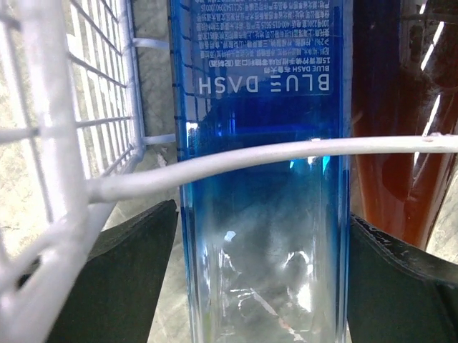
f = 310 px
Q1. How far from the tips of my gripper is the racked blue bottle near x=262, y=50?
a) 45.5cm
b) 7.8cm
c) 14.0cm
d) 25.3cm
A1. b) 7.8cm

